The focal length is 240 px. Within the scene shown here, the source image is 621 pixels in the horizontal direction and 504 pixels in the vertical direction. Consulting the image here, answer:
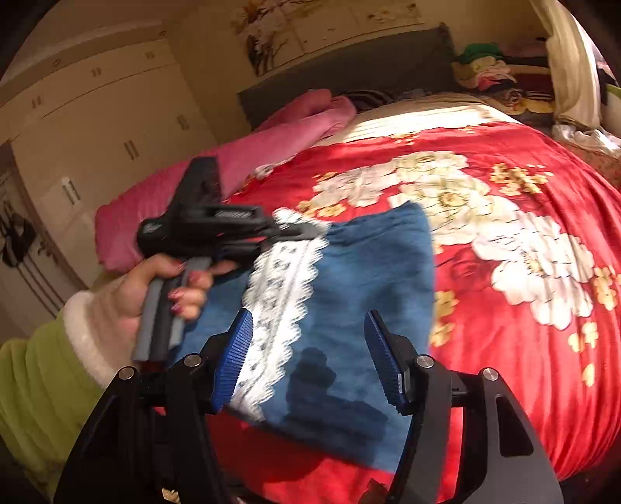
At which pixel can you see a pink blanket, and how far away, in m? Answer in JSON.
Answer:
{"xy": [272, 147], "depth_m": 0.804}

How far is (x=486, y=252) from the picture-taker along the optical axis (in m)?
0.18

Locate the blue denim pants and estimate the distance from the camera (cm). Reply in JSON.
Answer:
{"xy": [361, 295], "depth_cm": 19.3}

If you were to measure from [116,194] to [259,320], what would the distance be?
96.09 inches

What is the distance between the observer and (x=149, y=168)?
2.00 metres

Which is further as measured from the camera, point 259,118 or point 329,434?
point 259,118

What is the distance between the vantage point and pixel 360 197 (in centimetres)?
35.5

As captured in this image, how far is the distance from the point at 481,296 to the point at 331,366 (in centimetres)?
13.2

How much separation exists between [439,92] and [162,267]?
209.4 cm

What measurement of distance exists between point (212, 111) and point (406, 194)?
3.09 m

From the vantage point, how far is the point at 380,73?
147.1 cm

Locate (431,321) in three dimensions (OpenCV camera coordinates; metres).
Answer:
(0.091, 0.050, 0.155)

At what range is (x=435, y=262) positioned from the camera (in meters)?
0.20

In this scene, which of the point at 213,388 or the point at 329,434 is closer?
the point at 213,388

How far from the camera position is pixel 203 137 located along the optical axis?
260.6 centimetres

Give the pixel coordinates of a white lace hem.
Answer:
(280, 287)

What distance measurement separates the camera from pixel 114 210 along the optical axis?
58.2 centimetres

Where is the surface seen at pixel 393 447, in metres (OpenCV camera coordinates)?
(0.050, 0.115, 0.100)

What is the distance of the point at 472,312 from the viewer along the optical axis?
0.491ft

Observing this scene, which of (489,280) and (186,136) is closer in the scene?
(489,280)

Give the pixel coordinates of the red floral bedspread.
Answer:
[543, 349]
